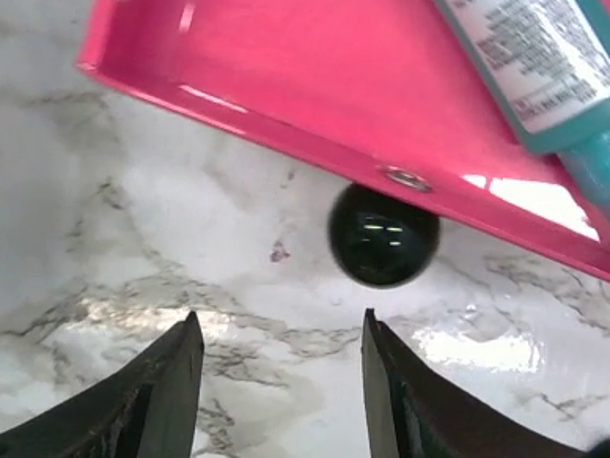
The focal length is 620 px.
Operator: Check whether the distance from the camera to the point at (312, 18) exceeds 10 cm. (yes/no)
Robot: Yes.
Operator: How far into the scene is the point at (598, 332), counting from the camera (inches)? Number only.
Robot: 9.4
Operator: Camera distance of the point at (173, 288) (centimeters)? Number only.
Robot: 24.4
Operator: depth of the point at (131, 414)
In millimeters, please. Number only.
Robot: 91
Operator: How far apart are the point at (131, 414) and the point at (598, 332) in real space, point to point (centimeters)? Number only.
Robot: 20.5
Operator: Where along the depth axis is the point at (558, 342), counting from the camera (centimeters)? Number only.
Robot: 24.0
